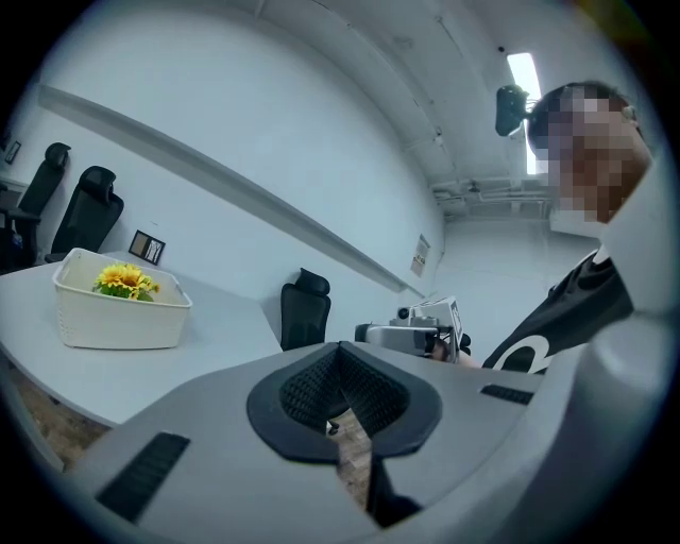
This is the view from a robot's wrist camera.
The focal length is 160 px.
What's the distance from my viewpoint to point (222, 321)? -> around 577 millimeters
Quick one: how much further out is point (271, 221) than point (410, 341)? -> around 885 millimeters
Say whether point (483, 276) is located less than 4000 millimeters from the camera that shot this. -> yes
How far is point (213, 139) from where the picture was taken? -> around 622 millimeters
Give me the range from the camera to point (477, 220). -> around 2150 millimeters
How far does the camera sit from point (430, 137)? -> around 1346 millimeters
